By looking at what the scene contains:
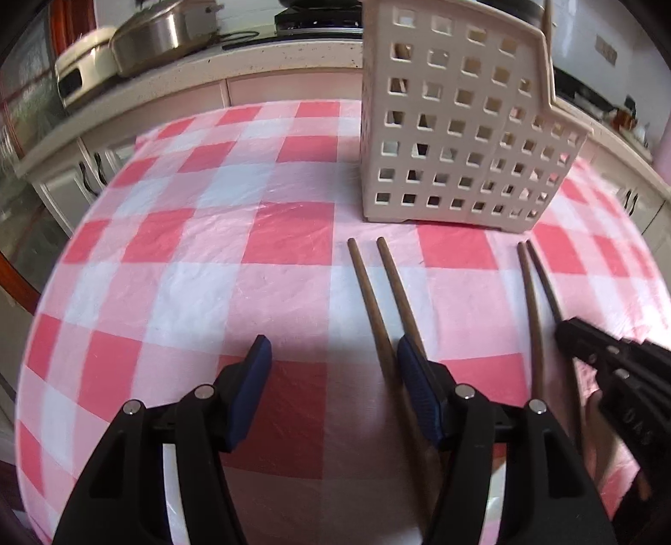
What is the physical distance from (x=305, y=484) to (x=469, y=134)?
0.190m

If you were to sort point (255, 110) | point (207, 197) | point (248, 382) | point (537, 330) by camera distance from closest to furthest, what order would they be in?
point (248, 382) → point (537, 330) → point (207, 197) → point (255, 110)

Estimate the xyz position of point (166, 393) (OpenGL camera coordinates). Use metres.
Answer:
(-0.090, -0.064, -0.109)

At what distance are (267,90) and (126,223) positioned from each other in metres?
0.275

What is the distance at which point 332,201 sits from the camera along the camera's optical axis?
7.48 inches

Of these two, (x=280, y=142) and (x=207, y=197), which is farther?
(x=280, y=142)

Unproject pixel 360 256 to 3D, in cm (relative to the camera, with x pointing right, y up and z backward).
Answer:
(1.5, 1.0, -15.8)

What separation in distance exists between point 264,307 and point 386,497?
11.6cm

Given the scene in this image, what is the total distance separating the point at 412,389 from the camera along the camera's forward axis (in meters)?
0.094

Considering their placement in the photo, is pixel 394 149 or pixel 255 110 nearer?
pixel 394 149

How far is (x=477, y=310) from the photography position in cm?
13.8

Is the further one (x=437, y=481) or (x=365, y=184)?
(x=365, y=184)

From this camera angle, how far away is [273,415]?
10.8 cm

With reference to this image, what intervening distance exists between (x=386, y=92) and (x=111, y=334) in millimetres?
215

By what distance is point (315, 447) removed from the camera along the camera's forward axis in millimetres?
99

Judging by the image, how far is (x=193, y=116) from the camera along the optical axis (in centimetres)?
33.0

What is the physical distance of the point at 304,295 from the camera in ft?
0.475

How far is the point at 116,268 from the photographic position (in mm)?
156

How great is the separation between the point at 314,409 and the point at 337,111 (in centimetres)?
33.5

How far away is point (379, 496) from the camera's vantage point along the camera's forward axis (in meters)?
0.085

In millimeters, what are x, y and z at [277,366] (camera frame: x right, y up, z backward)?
(-28, -46, -121)

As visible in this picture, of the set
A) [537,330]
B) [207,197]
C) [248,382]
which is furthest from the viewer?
[207,197]

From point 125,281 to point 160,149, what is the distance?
0.226 metres
